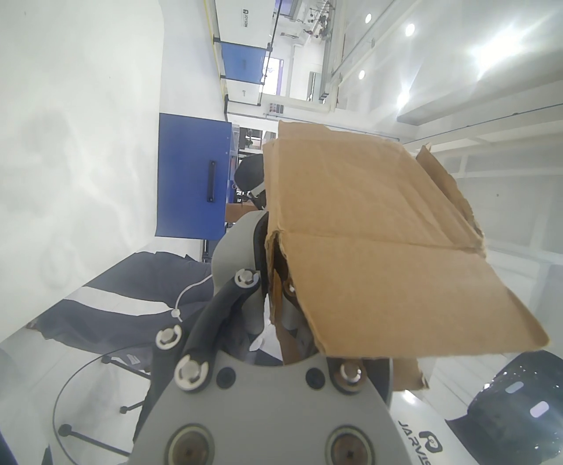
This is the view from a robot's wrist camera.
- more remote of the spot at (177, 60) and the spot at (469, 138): The spot at (469, 138)
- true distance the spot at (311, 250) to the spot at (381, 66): 7.09 m
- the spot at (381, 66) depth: 5.09 m
